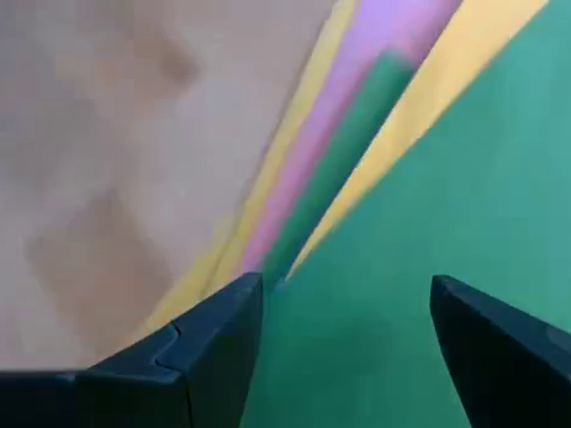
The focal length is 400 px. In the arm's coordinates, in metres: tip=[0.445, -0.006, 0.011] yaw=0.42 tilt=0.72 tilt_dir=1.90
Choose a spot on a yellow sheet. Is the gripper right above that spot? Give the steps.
Yellow sheet: pixel (488, 20)
Spot straight below the gripper: (343, 300)
Offset right in the image ≈ 0.061 m
Offset up in the image ≈ 0.112 m
Image right, in the arm's axes = (cos(yaw), sin(yaw)) = (cos(0.42), sin(0.42)) = (0.913, 0.408)
Image up, in the arm's axes = (-sin(yaw), cos(yaw)) = (-0.408, 0.913)
Move = offset right × image right + offset up × image up = 0.061 × (0.913, 0.408) + 0.112 × (-0.408, 0.913) = (0.010, 0.127) m
Target = tip + move = (0.445, -0.006) + (0.010, 0.127) = (0.455, 0.121) m
Distance to move = √(0.010² + 0.127²) = 0.127 m
Lined up (within 0.02 m)? 0.127 ≥ 0.02, so no
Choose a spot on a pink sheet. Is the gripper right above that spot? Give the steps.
Pink sheet: pixel (398, 25)
Spot straight below the gripper: (343, 300)
Offset right in the image ≈ 0.027 m
Offset up in the image ≈ 0.115 m
Image right, in the arm's axes = (cos(yaw), sin(yaw)) = (cos(0.42), sin(0.42)) = (0.913, 0.408)
Image up, in the arm's axes = (-sin(yaw), cos(yaw)) = (-0.408, 0.913)
Move = offset right × image right + offset up × image up = 0.027 × (0.913, 0.408) + 0.115 × (-0.408, 0.913) = (-0.022, 0.116) m
Target = tip + move = (0.445, -0.006) + (-0.022, 0.116) = (0.423, 0.110) m
Distance to move = √((-0.022)² + 0.116²) = 0.118 m
Lined up (within 0.02 m)? 0.118 ≥ 0.02, so no
